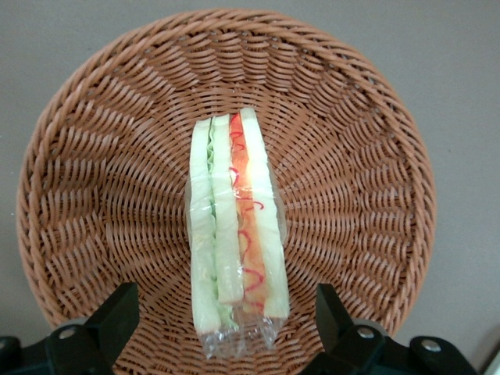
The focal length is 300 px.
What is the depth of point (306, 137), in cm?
24.9
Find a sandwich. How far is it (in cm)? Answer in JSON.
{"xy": [235, 235], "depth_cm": 15.0}
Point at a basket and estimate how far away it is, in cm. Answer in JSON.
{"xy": [94, 180], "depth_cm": 24.1}
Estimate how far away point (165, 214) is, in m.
0.253
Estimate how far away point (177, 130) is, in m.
0.248
